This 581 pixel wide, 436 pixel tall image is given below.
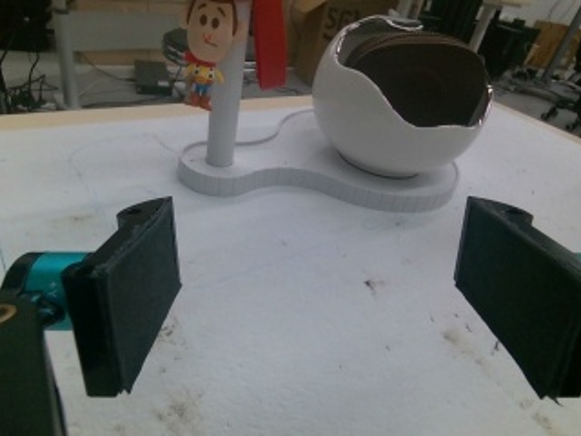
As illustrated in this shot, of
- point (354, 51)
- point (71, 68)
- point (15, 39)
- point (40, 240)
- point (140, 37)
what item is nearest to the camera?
point (40, 240)

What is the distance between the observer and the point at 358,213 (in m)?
0.294

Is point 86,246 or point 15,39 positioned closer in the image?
point 86,246

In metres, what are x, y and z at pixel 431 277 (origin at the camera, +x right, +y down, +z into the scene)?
(0.089, 0.037, 0.250)

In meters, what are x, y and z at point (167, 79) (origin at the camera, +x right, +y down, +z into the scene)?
(-0.665, -0.754, 2.123)

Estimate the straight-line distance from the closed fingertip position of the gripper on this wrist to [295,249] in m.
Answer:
0.134

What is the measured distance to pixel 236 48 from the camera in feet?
0.803

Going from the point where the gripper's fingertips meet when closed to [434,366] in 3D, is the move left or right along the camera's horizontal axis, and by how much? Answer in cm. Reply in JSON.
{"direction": "right", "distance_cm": 6.4}

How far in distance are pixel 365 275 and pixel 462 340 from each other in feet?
0.204

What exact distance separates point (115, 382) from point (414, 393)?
15.0 centimetres

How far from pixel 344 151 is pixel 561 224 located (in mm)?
204

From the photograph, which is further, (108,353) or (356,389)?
(356,389)

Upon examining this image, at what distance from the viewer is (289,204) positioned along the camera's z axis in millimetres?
287

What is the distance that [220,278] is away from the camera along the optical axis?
0.215 m

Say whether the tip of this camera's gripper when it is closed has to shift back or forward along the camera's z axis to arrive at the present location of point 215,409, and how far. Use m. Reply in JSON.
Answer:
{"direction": "forward", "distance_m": 0.043}

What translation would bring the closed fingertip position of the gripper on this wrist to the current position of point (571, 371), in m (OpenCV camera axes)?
(0.043, 0.020, -0.043)

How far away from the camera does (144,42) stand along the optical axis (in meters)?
1.689

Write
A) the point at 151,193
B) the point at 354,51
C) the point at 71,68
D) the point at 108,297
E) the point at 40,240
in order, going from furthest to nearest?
1. the point at 71,68
2. the point at 354,51
3. the point at 151,193
4. the point at 40,240
5. the point at 108,297

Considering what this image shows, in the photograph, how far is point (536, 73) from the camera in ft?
11.990

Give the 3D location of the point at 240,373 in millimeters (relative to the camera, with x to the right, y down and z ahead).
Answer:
(-22, 68, 172)

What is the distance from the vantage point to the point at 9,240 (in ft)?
0.679

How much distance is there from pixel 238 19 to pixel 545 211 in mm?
310

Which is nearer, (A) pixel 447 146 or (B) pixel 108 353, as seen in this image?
(B) pixel 108 353

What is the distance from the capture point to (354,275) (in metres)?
0.238

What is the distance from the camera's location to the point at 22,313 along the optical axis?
0.203 feet

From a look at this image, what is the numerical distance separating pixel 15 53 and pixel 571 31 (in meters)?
4.181

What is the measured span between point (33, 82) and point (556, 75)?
4.074m
